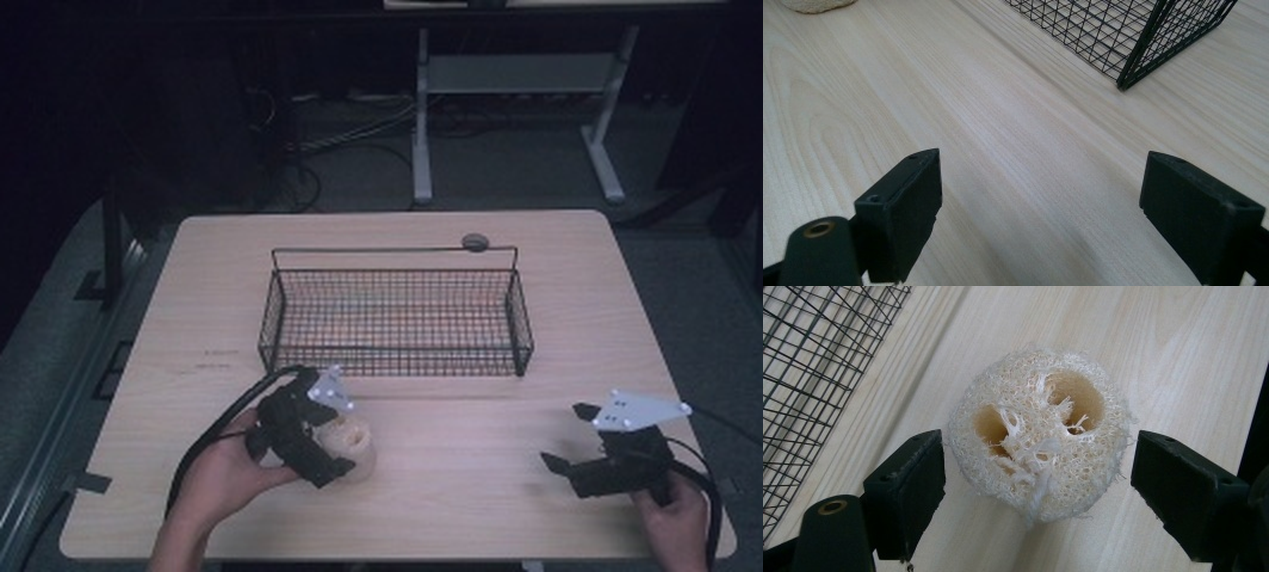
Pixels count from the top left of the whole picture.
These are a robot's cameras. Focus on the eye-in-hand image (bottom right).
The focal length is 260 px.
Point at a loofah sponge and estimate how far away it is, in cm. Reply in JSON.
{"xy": [1040, 434], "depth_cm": 8.7}
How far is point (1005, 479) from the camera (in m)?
0.079
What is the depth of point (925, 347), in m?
0.177
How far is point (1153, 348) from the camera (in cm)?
17.4
